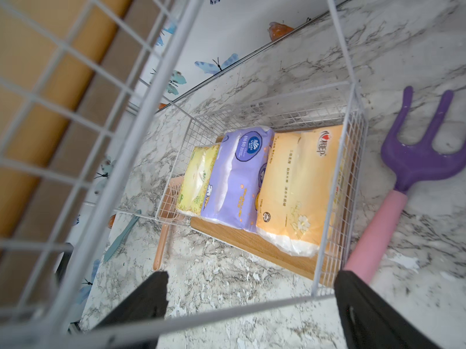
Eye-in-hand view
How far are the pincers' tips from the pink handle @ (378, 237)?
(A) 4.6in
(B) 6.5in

(B)

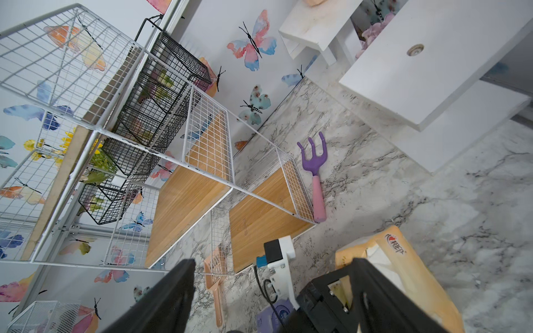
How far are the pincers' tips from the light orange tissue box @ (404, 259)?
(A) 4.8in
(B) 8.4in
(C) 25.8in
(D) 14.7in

(B)

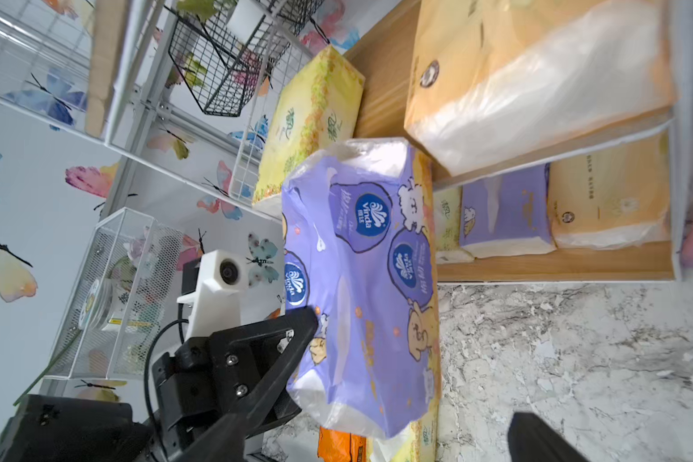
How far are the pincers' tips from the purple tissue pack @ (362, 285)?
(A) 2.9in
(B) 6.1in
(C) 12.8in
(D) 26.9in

(A)

